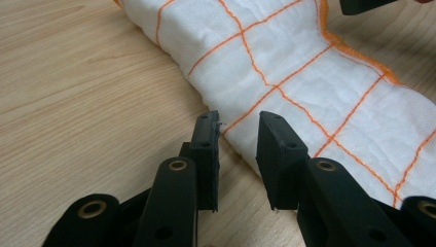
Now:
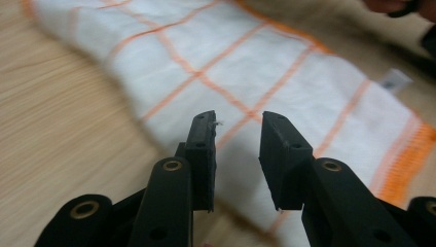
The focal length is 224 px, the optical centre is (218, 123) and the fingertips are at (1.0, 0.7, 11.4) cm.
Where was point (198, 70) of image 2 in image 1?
[277, 84]
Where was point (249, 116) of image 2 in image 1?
[330, 140]
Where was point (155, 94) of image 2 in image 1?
[237, 105]
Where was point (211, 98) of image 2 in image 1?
[291, 114]
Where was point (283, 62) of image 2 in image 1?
[356, 89]
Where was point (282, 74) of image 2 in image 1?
[356, 101]
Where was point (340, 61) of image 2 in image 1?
[415, 94]
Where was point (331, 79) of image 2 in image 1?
[405, 113]
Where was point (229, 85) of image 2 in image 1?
[308, 104]
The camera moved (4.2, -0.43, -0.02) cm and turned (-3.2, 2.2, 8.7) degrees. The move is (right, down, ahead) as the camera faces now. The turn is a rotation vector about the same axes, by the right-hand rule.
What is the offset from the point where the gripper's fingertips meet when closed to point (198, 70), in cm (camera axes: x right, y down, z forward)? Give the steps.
Match in image 1: (277, 84)
Lens distortion: small
Corrected for the turn = (277, 84) rotated by (3.2, -2.2, -8.7) degrees = (261, 64)
Shift in x = 261 − 198 = 63 px
Pixels from centre = 261 − 218 = 43 px
Depth = (focal length × move right − pixels from centre × move ahead) ÷ shift = (224 × 4.2 − 43 × (-0.02)) ÷ 63 = (940.8 − (-0.86)) ÷ 63 = 941.66 ÷ 63 = 14.9 cm
Right of the camera = (x − centre x) × depth ÷ focal length = (198 − 218) × 14.9 ÷ 224 = -1.3 cm
Down from the camera = (y − centre y) × depth ÷ focal length = (70 − 123) × 14.9 ÷ 224 = -3.5 cm
Offset = (right, down, depth) − fingertips = (-1.3, -3.5, 14.9) − (1.0, 0.7, 11.4) = (-2.3, -4.2, 3.5) cm
Is that point where the fingertips would close? no
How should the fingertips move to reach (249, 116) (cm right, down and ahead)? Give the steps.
Match in image 1: (330, 140)
Lens distortion: small
Corrected for the turn = (330, 140) rotated by (3.2, -2.2, -8.7) degrees = (320, 111)
Shift in x = 320 − 249 = 71 px
Pixels from centre = 320 − 218 = 102 px
Depth = (focal length × move right − pixels from centre × move ahead) ÷ shift = (224 × 4.2 − 102 × (-0.02)) ÷ 71 = (940.8 − (-2.04)) ÷ 71 = 942.84 ÷ 71 = 13.3 cm
Right of the camera = (x − centre x) × depth ÷ focal length = (249 − 218) × 13.3 ÷ 224 = 1.8 cm
Down from the camera = (y − centre y) × depth ÷ focal length = (116 − 123) × 13.3 ÷ 224 = -0.4 cm
Offset = (right, down, depth) − fingertips = (1.8, -0.4, 13.3) − (1.0, 0.7, 11.4) = (0.8, -1.1, 1.9) cm
Is that point where the fingertips would close? no
